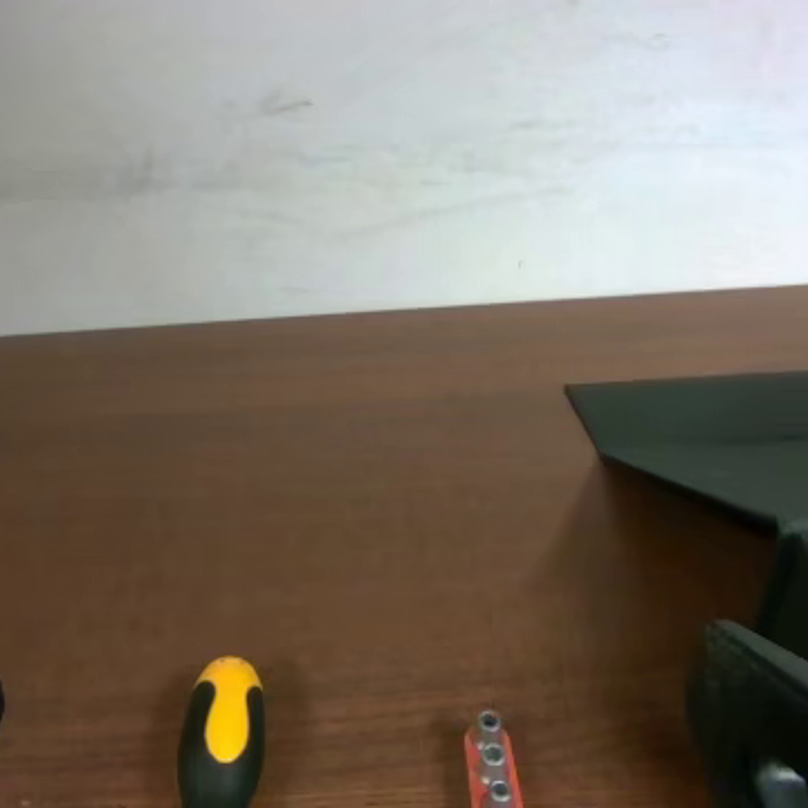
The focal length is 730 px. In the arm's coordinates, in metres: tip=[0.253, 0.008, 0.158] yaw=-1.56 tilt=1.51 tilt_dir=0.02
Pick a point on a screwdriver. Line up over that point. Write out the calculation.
Screwdriver: pixel (223, 732)
Where the gripper would land: below the picture
Error right in the picture ≈ -0.050 m
Error up in the picture ≈ 0.093 m
Picture right, in the arm's axes = (cos(yaw), sin(yaw)) = (cos(-1.56), sin(-1.56)) = (0.011, -1.000)
Picture up, in the arm's axes = (-sin(yaw), cos(yaw)) = (1.000, 0.011)
Move = error right × picture right + error up × picture up = -0.050 × (0.011, -1.000) + 0.093 × (1.000, 0.011) = (0.092, 0.051) m
New position = tip + move = (0.253, 0.008) + (0.092, 0.051) = (0.345, 0.059) m
Length of the move = √(0.092² + 0.051²) = 0.105 m
Lined up before the move (within 0.02 m)? 0.105 ≥ 0.02, so no
